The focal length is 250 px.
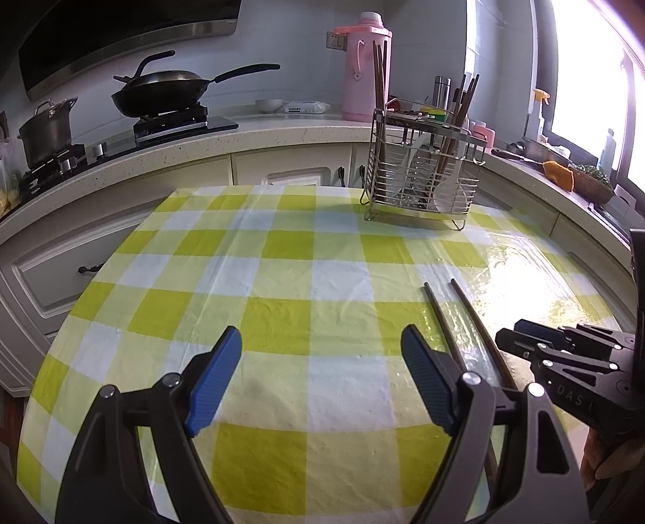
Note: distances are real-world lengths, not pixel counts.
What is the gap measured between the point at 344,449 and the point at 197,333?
0.142m

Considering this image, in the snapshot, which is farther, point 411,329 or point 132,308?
point 132,308

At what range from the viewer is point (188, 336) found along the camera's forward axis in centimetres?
17.7

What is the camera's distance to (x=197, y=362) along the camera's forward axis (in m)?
0.086

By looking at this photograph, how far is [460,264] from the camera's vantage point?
27.1 cm

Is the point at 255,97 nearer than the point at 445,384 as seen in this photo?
No

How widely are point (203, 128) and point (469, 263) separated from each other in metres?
0.618

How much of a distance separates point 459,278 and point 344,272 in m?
0.135

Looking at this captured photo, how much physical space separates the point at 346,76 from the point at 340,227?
21.52 inches

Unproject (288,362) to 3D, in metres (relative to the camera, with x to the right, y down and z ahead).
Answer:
(-0.024, 0.070, 0.168)

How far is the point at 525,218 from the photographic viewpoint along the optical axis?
17.02 inches

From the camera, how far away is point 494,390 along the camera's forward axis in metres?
0.061

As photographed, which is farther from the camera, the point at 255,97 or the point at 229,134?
the point at 255,97

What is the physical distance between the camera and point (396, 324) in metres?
0.200

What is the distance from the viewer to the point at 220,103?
2.594ft

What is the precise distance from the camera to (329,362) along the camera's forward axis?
0.560ft

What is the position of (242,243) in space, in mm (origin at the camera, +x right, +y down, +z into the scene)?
(-93, -26, 282)

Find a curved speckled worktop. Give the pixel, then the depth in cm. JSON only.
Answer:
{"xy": [282, 129], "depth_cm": 43.8}
